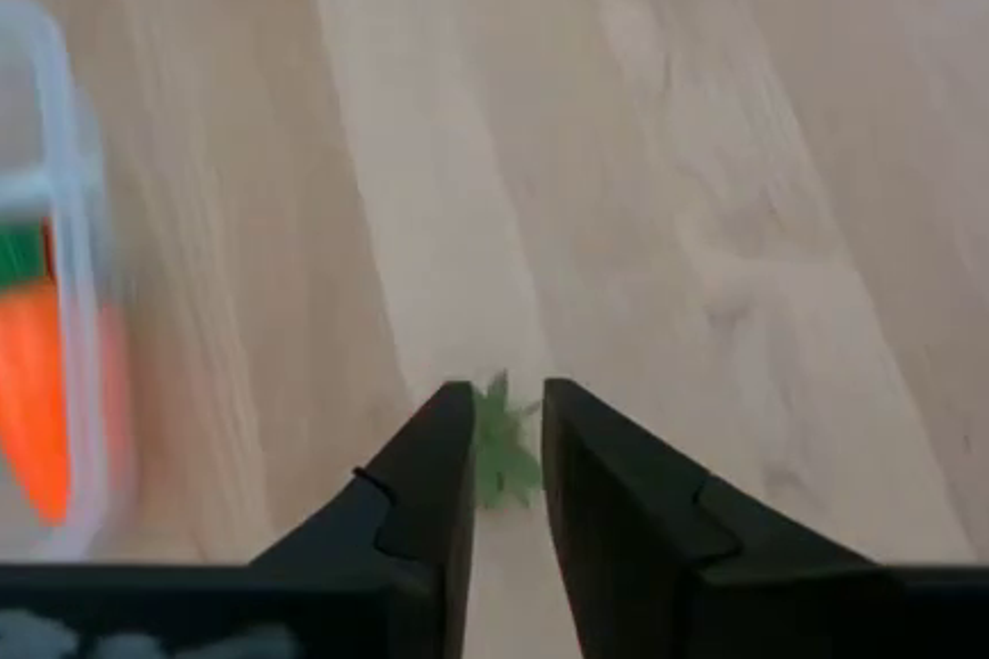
How far do I shift left or right to line up with the carrot at pixel 17,315 (cm)? Tell me briefly. About 13.0 cm to the left.
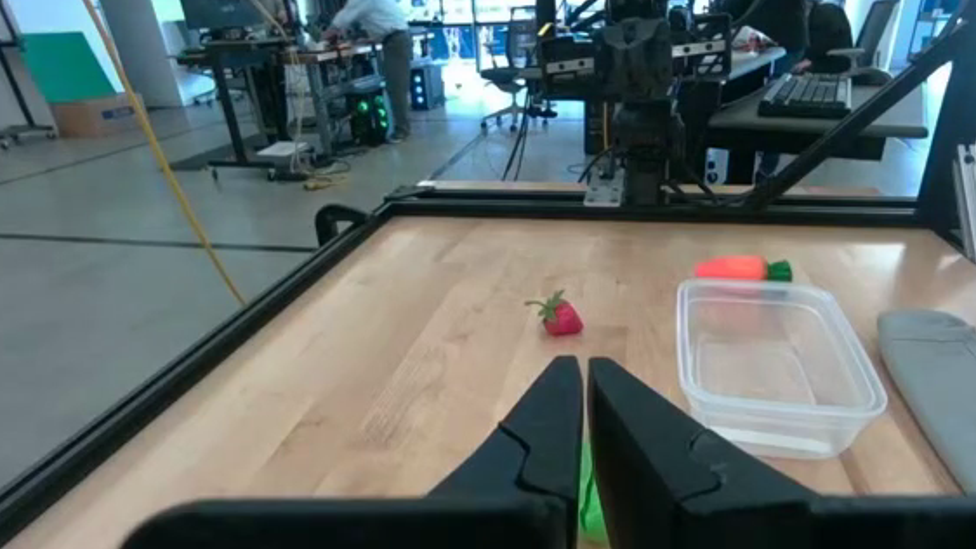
How far do I shift left or right to line up with the container at pixel 784,390 (cm)? Tell me briefly. About 17.7 cm to the right.
